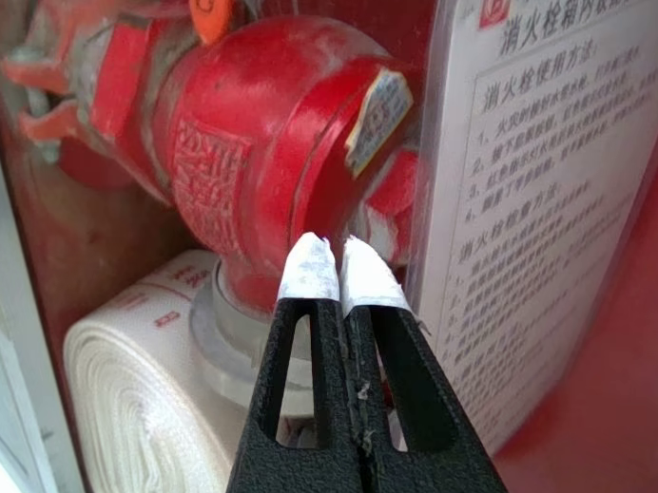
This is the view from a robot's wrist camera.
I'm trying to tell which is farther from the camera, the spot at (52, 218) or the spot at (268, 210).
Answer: spot at (52, 218)
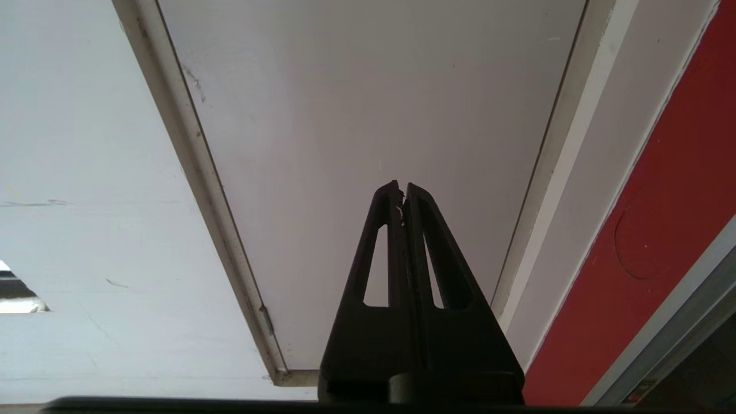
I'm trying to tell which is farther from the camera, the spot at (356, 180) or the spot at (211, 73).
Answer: spot at (356, 180)
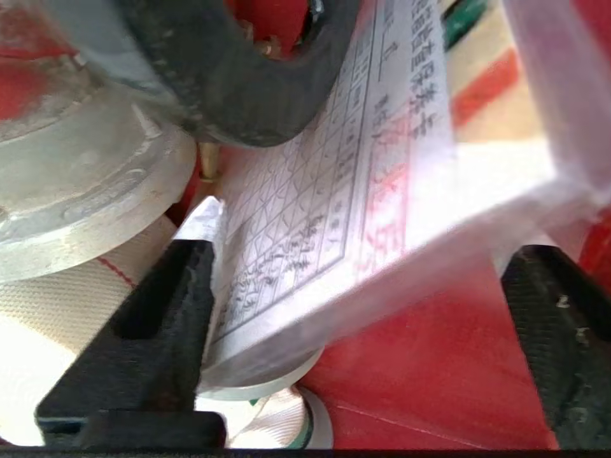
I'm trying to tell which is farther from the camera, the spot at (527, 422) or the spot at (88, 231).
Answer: spot at (527, 422)
